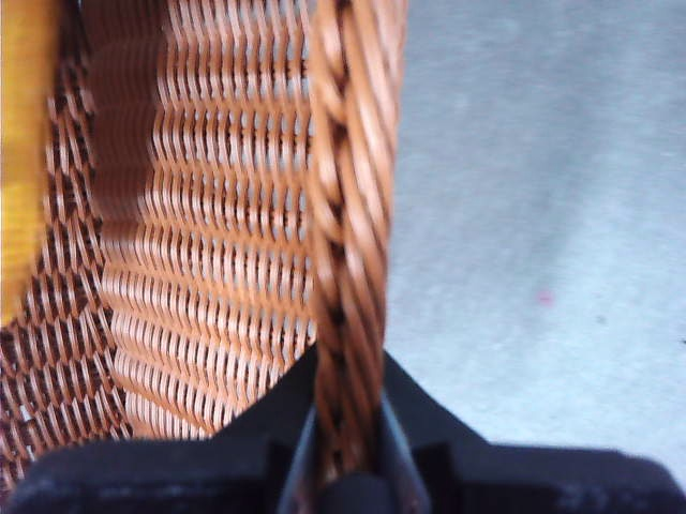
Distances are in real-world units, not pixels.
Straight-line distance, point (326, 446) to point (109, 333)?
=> ~7.3 inches
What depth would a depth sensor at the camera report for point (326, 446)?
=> ~3.7 inches
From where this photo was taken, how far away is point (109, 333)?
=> ~9.4 inches
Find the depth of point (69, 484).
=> ~2.1 inches
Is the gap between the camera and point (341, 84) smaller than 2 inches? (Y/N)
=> N
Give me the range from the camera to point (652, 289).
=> ~12.5 inches
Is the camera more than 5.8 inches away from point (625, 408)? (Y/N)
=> Y
